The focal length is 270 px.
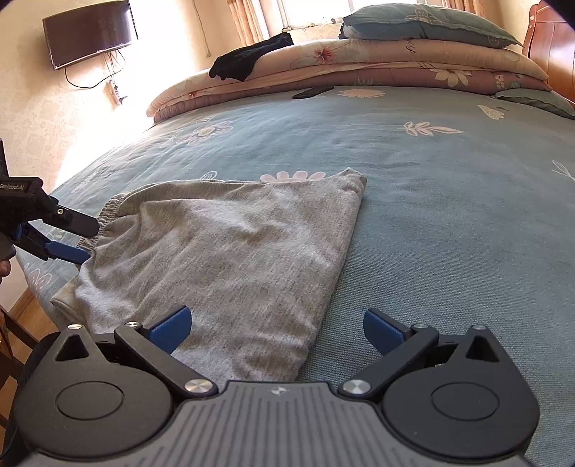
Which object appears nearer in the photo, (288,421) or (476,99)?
(288,421)

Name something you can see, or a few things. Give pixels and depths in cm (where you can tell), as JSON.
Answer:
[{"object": "pillow", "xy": [424, 23]}, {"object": "wide bed", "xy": [449, 215], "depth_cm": 21.8}, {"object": "wall-mounted television", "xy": [90, 32]}]

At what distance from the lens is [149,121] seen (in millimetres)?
1689

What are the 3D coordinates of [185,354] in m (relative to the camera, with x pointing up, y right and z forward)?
(-0.065, -0.058, 0.148)

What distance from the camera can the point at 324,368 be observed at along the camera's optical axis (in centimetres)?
14.7

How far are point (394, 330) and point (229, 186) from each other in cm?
25.0

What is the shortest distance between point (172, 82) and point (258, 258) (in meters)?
2.268

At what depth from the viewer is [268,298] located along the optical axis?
0.171 meters

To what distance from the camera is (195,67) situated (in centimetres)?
194.3

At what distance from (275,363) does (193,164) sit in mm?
416

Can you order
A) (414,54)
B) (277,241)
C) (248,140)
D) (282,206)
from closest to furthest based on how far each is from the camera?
(277,241), (282,206), (248,140), (414,54)

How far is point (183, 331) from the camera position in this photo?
113mm

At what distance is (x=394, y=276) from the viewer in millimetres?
185

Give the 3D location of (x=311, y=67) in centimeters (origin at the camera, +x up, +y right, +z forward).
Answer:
(67.5, 11.8, 83.5)

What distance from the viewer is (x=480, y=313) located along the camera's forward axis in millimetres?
140

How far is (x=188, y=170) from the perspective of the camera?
441mm

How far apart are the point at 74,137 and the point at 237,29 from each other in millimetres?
1839

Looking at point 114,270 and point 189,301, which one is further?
point 114,270
